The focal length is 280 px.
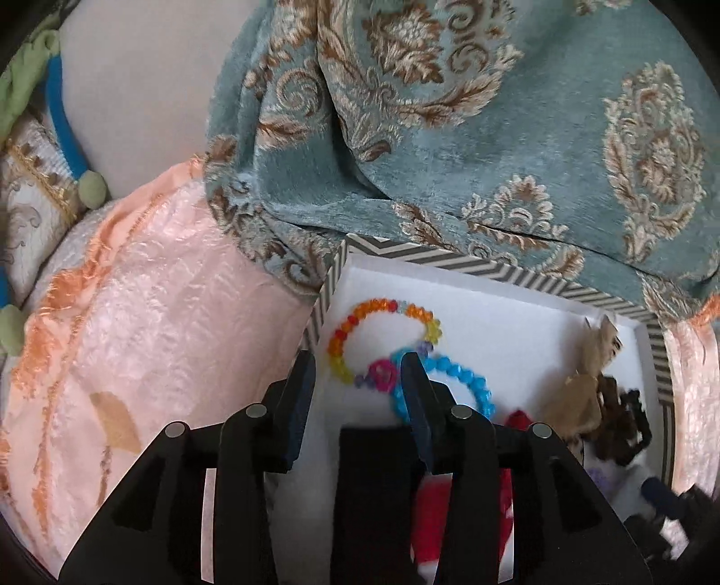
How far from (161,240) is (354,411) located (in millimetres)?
241

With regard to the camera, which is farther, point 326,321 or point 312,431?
point 326,321

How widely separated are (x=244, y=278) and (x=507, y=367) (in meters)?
0.213

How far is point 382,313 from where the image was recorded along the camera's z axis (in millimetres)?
193

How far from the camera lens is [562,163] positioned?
17.8cm

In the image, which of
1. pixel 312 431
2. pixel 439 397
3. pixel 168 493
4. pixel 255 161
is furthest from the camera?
pixel 255 161

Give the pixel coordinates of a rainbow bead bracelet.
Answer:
(356, 322)

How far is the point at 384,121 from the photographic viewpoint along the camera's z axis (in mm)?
195

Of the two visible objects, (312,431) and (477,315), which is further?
(477,315)

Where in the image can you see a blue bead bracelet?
(468, 381)

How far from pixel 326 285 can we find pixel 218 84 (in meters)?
0.201

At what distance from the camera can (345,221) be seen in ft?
0.712

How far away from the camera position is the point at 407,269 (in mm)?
202

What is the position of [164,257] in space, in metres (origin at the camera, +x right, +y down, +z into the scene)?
(-0.181, -0.036, 0.217)

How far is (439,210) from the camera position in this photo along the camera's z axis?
0.231 metres

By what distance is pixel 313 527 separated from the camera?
0.115 meters

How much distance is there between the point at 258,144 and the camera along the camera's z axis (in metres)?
0.187

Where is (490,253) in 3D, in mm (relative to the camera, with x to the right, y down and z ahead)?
(108, -33, 204)

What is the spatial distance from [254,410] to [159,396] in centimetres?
14.3
